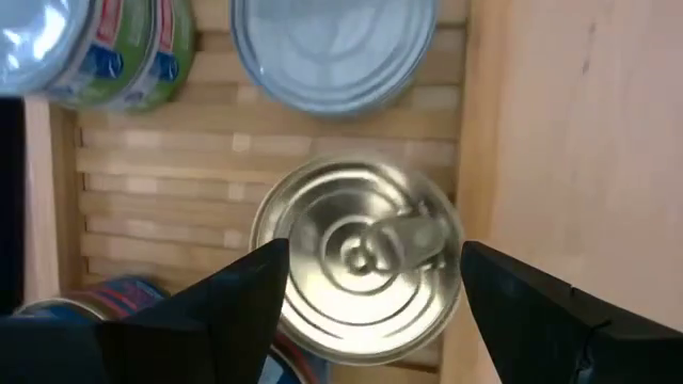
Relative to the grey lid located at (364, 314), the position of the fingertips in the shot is higher.
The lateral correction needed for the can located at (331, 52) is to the left.
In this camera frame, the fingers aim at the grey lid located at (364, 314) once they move down.
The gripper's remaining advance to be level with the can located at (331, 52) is 4.1 cm.
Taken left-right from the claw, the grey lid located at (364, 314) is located 0.3 cm to the left.
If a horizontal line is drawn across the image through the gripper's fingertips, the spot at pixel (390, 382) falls below it.
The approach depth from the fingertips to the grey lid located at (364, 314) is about 0.6 cm.
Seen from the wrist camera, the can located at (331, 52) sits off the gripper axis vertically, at 6.1 cm up.
